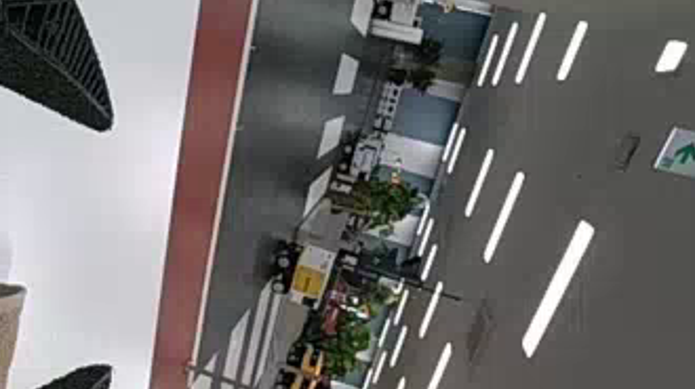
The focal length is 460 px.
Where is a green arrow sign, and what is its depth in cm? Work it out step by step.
Pixel: (687, 152)
Edges: (682, 175), (691, 130)
Span in the image = sqrt((691 - 682)^2 + (175 - 130)^2) = 46 px
Actual span ≈ 23.7 cm
Depth = focal length * actual span / span in the image = 460 * 23.7 / 46 = 237.0 cm
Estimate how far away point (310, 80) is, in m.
4.85
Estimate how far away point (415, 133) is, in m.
14.52
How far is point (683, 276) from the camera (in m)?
2.41
